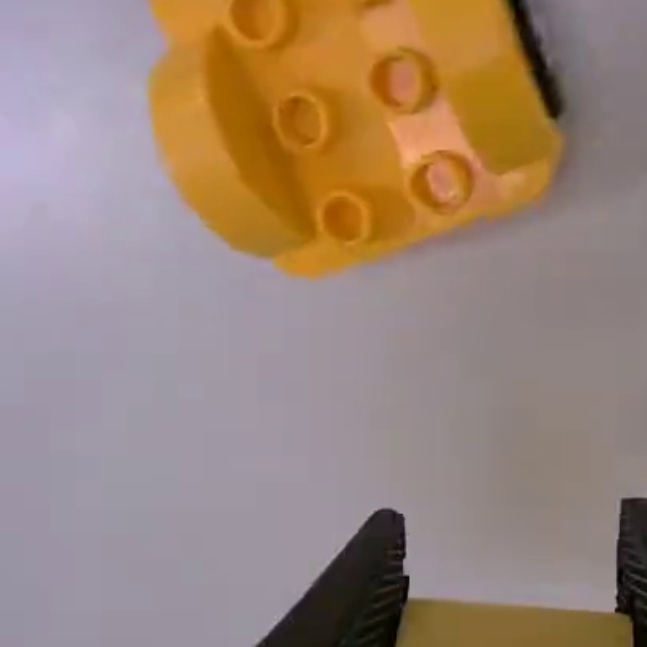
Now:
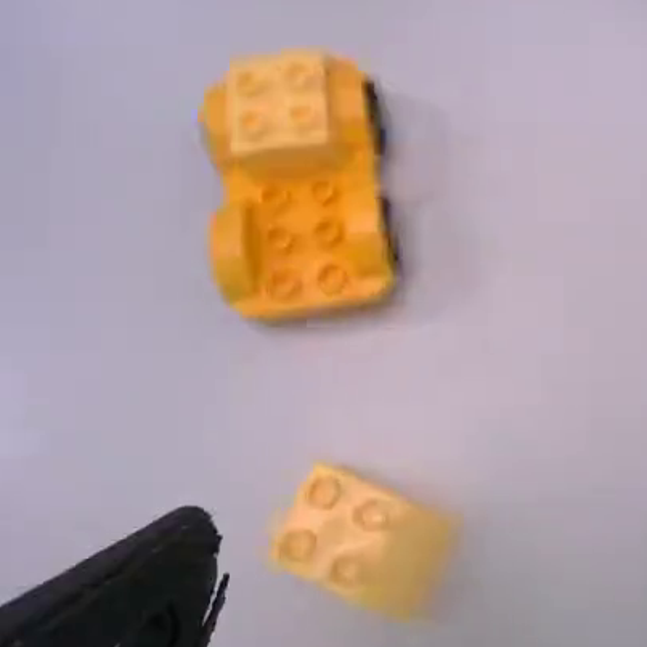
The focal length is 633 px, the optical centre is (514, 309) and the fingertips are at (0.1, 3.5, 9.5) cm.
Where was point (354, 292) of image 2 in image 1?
[489, 197]
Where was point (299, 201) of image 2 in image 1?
[315, 9]
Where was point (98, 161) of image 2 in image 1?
out of view
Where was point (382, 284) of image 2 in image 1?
[542, 171]
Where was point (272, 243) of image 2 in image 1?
[300, 132]
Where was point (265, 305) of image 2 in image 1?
[331, 255]
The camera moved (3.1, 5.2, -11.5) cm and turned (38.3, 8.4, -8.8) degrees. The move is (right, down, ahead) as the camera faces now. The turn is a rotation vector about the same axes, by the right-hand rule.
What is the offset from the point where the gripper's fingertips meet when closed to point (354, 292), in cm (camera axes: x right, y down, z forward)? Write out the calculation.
In image 1: (489, 197)
Lens distortion: small
With the camera's turn undone = (489, 197) rotated by (-38.3, -8.4, 8.8) degrees = (366, 639)
Disparity in y = 639 - 292 = 347 px
Pixels from centre = 639 - 309 = 330 px
Depth = (focal length · move down - pixels from centre · move ahead) / disparity = (633 · 5.2 - 330 · (-11.5)) / 347 = (3291.6 - (-3795)) / 347 = 7086.6 / 347 = 20.4 cm
Right of the camera = (x - centre x) · depth / focal length = (354 - 514) · 20.4 / 633 = -5.2 cm
Down from the camera = (y - centre y) · depth / focal length = (292 - 309) · 20.4 / 633 = -0.5 cm
Offset = (right, down, depth) - fingertips = (-5.2, -0.5, 20.4) - (0.1, 3.5, 9.5) = (-5.3, -4.0, 10.9) cm
If I closed now, would that point be between the fingertips? no
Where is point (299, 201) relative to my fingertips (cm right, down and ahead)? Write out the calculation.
In image 1: (315, 9)
Lens distortion: small
With the camera's turn undone = (315, 9) rotated by (-38.3, -8.4, 8.8) degrees = (243, 417)
Disparity in y = 417 - 201 = 216 px
Pixels from centre = 417 - 309 = 108 px
Depth = (focal length · move down - pixels from centre · move ahead) / disparity = (633 · 5.2 - 108 · (-11.5)) / 216 = (3291.6 - (-1242)) / 216 = 4533.6 / 216 = 21.0 cm
Right of the camera = (x - centre x) · depth / focal length = (299 - 514) · 21.0 / 633 = -7.1 cm
Down from the camera = (y - centre y) · depth / focal length = (201 - 309) · 21.0 / 633 = -3.6 cm
Offset = (right, down, depth) - fingertips = (-7.1, -3.6, 21.0) - (0.1, 3.5, 9.5) = (-7.2, -7.1, 11.5) cm
If I closed now, would that point be between the fingertips? no
